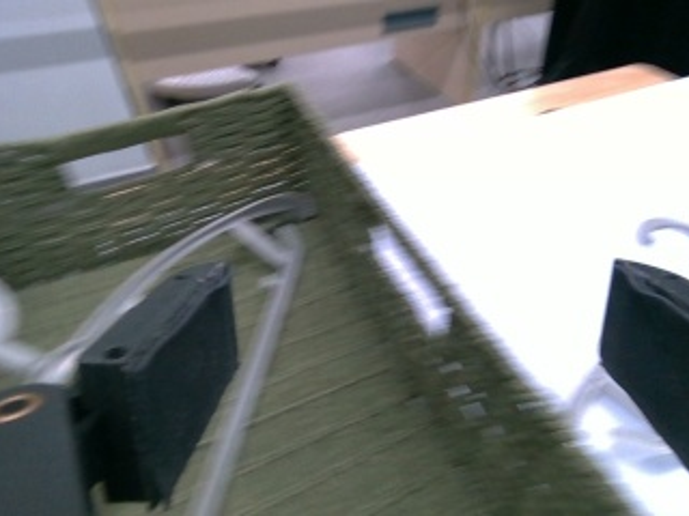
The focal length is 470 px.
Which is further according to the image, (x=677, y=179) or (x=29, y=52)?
(x=29, y=52)

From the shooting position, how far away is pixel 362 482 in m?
0.251

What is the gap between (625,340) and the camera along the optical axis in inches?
3.28

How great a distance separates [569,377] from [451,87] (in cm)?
172.4

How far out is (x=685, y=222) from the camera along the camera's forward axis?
1.323ft

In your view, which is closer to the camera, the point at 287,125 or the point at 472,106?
the point at 287,125

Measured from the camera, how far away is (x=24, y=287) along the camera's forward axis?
0.360 m

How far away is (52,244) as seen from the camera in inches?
13.86

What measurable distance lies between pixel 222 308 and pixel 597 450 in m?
0.263

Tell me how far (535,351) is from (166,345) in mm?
294

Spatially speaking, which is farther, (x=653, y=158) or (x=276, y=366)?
(x=653, y=158)

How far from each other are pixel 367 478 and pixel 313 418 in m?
0.047

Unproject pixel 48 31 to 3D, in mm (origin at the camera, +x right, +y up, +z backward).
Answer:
(-696, 535, -1134)

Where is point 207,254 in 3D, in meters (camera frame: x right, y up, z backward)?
(-0.110, 0.003, -0.385)

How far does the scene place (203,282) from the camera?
0.089 metres

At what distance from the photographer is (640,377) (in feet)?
0.265

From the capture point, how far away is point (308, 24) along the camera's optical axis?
1.390 meters

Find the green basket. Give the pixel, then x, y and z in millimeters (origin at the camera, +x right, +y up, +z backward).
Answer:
(237, 162), at (-84, 76, -376)
